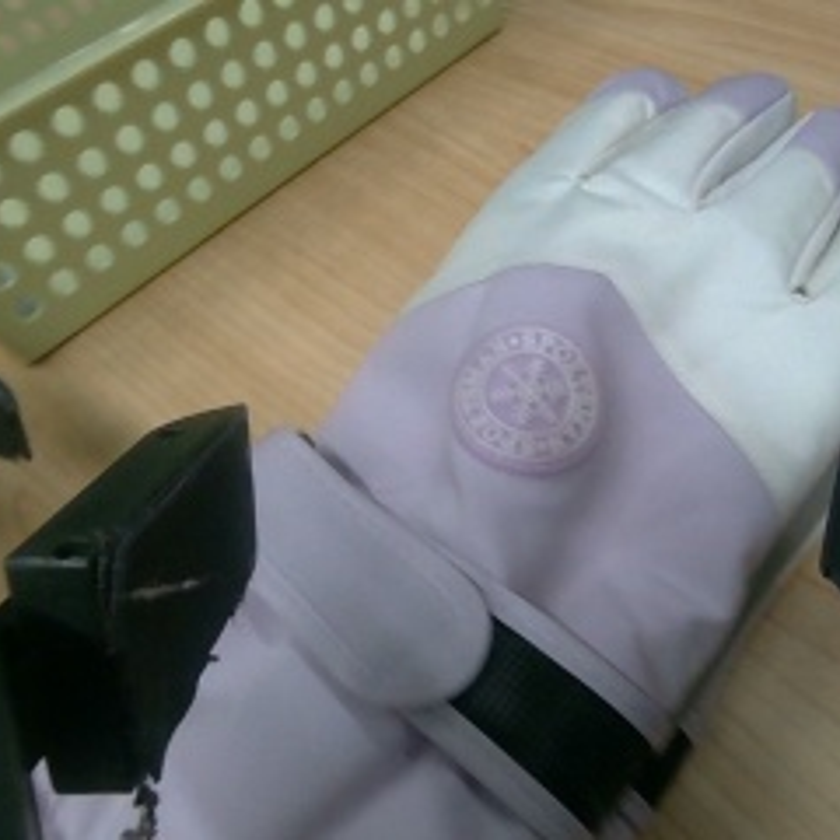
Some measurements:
> Hey, how wide's the round lilac rubber badge at (523, 379) (inches)?
1.0 in.
> I'm trying to tell which is farther from the camera, the basket at (47, 134) or the glove at (530, 505).
The basket.
